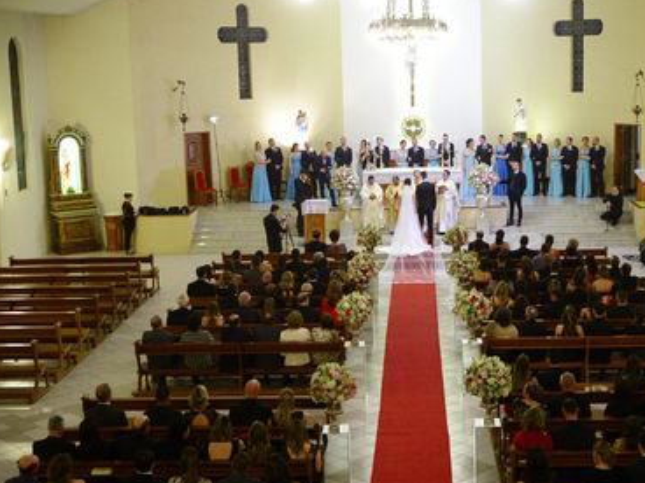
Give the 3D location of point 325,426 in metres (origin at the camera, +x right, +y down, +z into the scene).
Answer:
(0.03, 2.01, 12.16)

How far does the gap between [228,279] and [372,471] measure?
711 centimetres

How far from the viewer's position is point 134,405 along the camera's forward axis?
40.6 ft

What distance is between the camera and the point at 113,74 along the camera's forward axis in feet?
89.5

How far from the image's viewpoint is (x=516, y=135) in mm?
28894

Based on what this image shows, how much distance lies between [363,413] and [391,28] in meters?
8.08

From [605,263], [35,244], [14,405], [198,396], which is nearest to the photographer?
[198,396]

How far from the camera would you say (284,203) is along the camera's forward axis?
1128 inches

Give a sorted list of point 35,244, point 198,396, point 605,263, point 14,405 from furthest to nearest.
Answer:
point 35,244
point 605,263
point 14,405
point 198,396

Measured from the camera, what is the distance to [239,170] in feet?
96.4

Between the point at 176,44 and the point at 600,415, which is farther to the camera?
the point at 176,44

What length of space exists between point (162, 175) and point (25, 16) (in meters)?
4.94

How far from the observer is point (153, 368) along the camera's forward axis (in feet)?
47.5

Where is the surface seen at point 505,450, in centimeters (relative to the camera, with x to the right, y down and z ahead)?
(178, 204, 1073)

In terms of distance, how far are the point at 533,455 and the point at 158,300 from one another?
13.3 meters

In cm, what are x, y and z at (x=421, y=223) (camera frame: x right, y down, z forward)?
(222, -41, 2492)

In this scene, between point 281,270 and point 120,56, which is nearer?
point 281,270

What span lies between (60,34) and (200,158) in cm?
463

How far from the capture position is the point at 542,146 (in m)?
28.4

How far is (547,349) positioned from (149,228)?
14147mm

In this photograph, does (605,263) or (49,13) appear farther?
(49,13)

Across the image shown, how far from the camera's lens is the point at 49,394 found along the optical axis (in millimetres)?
15419

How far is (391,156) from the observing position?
29.6m
